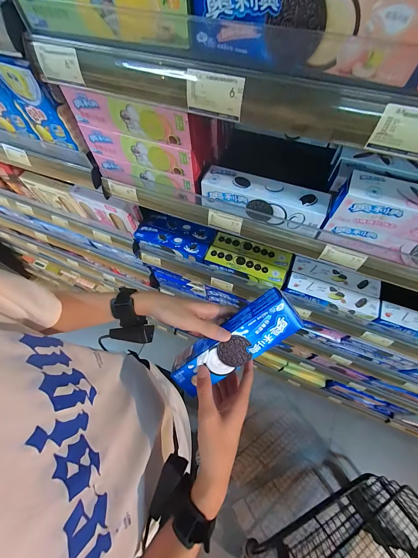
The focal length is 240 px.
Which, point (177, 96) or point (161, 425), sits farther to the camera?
point (161, 425)

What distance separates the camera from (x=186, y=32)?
0.245 metres

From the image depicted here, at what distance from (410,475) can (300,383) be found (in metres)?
1.211

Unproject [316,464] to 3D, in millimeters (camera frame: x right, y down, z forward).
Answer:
(563, 969, 1247)

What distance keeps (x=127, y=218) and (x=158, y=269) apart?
23.9 cm

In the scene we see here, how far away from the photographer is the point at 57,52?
11.77 inches

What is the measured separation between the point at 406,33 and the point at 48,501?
471 millimetres

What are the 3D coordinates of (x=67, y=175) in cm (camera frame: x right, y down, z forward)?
(-30.8, -22.4, 52.0)

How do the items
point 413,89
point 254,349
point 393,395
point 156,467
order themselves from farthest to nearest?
point 393,395 → point 156,467 → point 254,349 → point 413,89

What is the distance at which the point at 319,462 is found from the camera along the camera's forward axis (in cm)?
125.5

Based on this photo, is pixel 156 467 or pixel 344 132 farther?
pixel 156 467

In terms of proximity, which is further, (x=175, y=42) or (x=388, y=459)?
(x=388, y=459)

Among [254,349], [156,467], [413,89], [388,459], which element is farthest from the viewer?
[388,459]

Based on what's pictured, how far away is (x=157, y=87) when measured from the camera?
0.285 m

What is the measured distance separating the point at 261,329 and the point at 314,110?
268 millimetres

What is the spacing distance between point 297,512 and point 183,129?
5.326 feet

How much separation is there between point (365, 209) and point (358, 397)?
1.157 meters

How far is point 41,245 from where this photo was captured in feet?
3.901

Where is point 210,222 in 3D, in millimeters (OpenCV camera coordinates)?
(3, -108, 459)

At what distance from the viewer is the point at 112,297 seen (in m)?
0.385

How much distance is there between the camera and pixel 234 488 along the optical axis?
1251 millimetres

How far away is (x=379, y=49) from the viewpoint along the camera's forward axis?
202 mm

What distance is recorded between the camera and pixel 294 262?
0.616 metres
